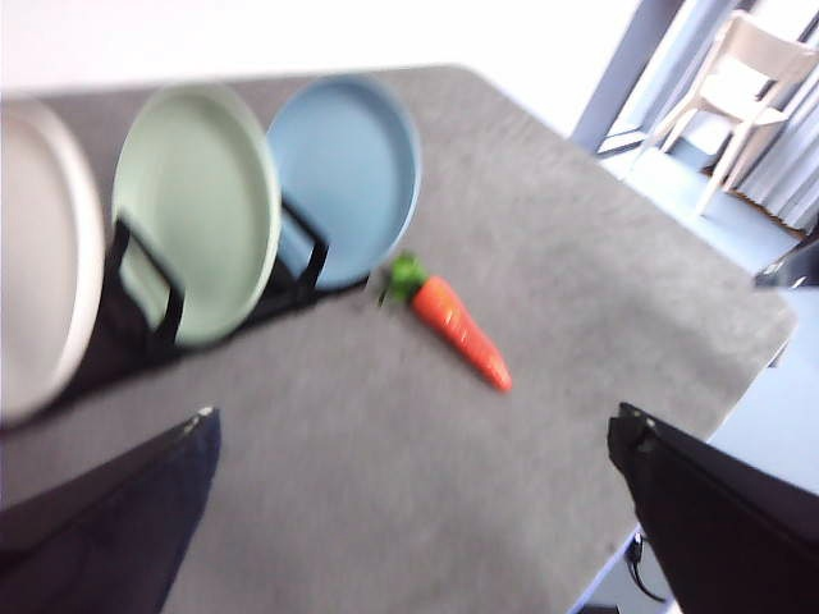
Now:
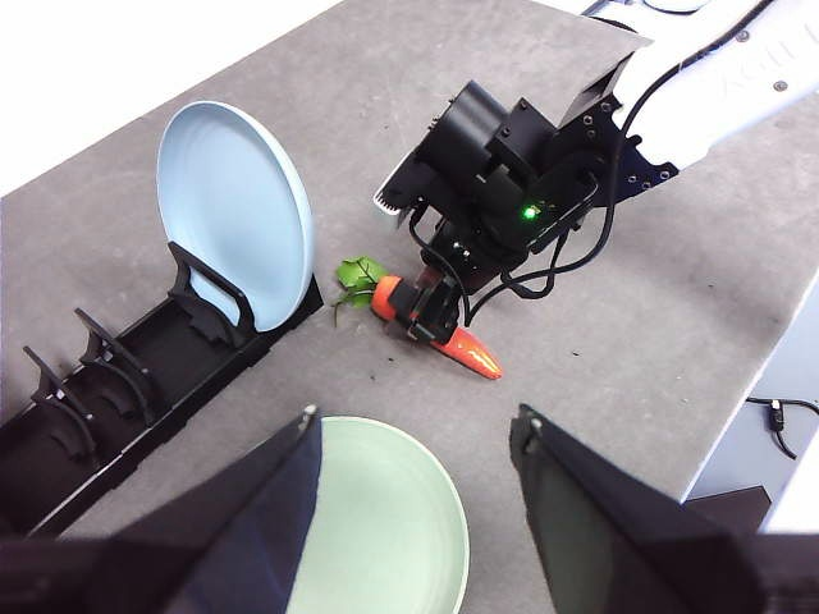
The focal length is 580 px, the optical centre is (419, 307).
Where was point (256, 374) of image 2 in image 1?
[298, 322]
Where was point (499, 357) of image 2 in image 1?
[508, 378]
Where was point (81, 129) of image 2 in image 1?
[168, 64]
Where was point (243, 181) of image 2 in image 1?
[354, 156]
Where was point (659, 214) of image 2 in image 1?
[638, 316]
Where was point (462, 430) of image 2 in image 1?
[472, 424]
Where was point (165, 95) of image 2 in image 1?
[247, 71]
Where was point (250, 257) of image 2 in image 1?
[330, 221]
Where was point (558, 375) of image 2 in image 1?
[553, 407]
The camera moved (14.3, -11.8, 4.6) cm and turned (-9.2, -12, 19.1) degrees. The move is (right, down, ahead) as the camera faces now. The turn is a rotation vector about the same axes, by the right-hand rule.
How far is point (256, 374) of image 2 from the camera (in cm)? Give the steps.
Same point in image 1: (298, 322)
Lens distortion: small
With the camera's turn undone = (298, 322) rotated by (9.2, 12, -19.1) degrees = (415, 249)
Parallax in x = 415 − 256 = 159 px
Pixels from centre = 415 − 419 = -4 px
Depth = (focal length × move right − pixels from centre × move ahead) ÷ parallax = (580 × 14.3 − (-4) × 4.6) ÷ 159 = (8294 − (-18.4)) ÷ 159 = 8312.4 ÷ 159 = 52.3 cm
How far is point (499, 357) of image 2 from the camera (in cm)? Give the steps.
Same point in image 1: (508, 378)
Lens distortion: small
With the camera's turn undone = (508, 378) rotated by (9.2, 12, -19.1) degrees = (640, 231)
Parallax in x = 640 − 499 = 141 px
Pixels from centre = 640 − 419 = 221 px
Depth = (focal length × move right − pixels from centre × move ahead) ÷ parallax = (580 × 14.3 − 221 × 4.6) ÷ 141 = (8294 − 1016.6) ÷ 141 = 7277.4 ÷ 141 = 51.6 cm
